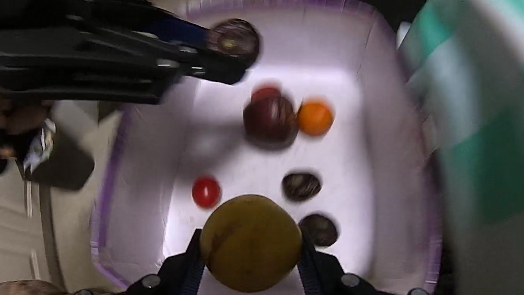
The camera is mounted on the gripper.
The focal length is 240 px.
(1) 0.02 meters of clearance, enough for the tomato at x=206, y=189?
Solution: no
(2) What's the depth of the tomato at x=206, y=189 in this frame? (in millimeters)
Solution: 254 millimeters
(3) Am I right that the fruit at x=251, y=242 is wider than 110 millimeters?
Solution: no
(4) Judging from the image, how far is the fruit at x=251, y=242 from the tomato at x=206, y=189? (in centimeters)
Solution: 16.1 centimeters
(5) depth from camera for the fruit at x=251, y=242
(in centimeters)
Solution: 10.2 centimeters
